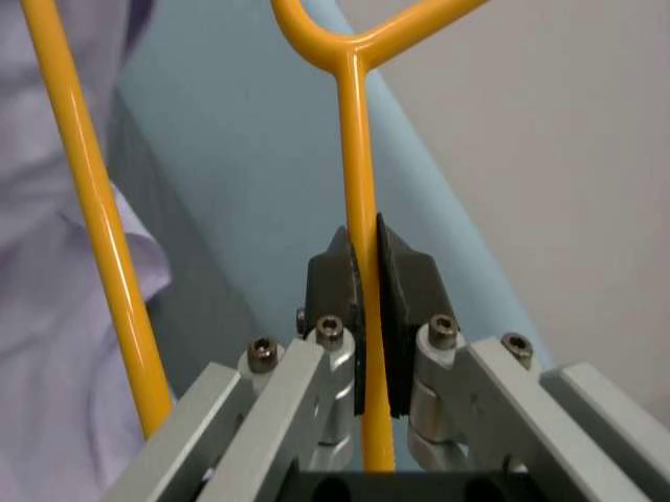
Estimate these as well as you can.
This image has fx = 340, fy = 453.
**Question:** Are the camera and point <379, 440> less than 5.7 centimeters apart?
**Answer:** no

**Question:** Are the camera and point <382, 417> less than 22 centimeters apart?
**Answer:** yes

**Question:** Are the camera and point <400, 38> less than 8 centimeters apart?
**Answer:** no

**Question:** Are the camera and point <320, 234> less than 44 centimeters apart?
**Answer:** no

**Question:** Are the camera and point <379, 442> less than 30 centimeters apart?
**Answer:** yes

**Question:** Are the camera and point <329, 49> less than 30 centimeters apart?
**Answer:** yes

